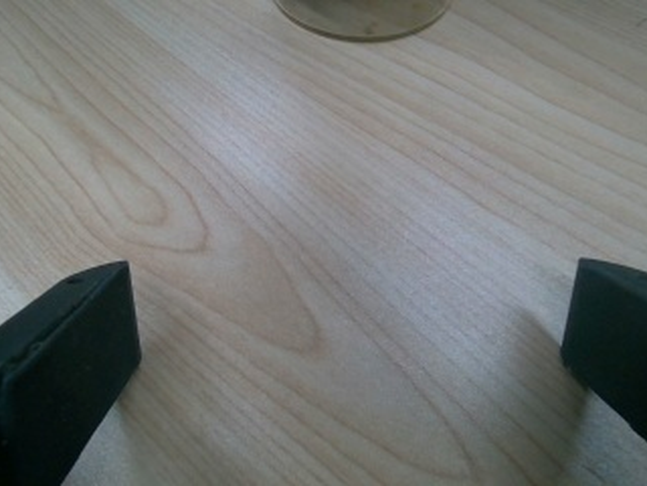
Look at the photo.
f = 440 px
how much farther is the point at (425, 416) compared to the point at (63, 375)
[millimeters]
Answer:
by 32 millimeters
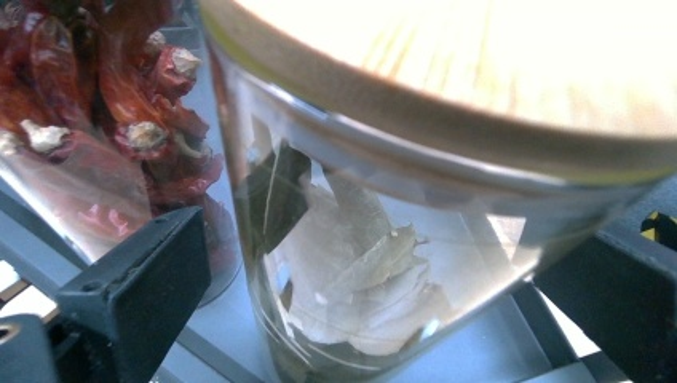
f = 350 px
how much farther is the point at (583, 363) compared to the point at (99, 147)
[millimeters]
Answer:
by 65 millimeters
